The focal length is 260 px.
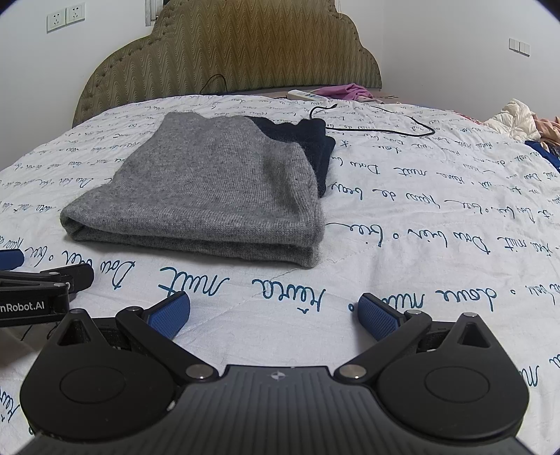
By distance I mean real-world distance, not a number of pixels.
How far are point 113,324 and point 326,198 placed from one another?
19.4 cm

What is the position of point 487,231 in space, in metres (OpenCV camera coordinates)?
(0.203, -0.003, 0.192)

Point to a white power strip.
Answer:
[305, 93]

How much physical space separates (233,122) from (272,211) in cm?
14.1

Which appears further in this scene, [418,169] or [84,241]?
[418,169]

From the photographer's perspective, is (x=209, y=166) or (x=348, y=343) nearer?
(x=348, y=343)

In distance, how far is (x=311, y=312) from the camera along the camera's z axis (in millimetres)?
134

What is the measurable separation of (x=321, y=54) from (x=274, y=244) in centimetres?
163.1

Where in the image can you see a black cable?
[379,131]

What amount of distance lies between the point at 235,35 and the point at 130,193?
1.186 metres

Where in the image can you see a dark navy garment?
(308, 144)

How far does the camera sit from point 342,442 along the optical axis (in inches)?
1.41

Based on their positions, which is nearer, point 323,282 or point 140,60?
point 323,282

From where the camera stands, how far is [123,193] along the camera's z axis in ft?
0.650

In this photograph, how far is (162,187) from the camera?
0.680 ft

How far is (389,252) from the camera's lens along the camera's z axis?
0.173m

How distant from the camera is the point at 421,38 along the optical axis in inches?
53.25

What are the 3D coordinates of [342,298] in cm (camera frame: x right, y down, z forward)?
(3.8, 3.7, 14.2)

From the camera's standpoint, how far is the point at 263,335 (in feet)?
0.402

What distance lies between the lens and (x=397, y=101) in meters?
1.293
